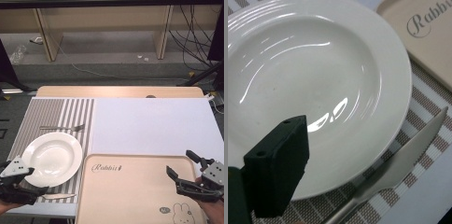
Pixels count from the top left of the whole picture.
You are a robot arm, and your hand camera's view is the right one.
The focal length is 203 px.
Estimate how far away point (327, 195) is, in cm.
17.7
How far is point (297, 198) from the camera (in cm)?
14.3
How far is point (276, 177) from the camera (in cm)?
6.7
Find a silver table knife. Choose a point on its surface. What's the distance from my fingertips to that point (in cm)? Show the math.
Where the fingertips would meet: at (383, 125), depth ≈ 11.4 cm
Silver table knife: at (397, 162), depth ≈ 18.6 cm
Forward = object depth - fingertip depth = 18.6 - 11.4 = 7.2 cm
Right of the fingertips ≈ 1.9 cm
Down from the fingertips ≈ 3.8 cm
Distance = √(forward² + right² + down²) = √(7.2² + 1.9² + 3.8²) = 8.4 cm
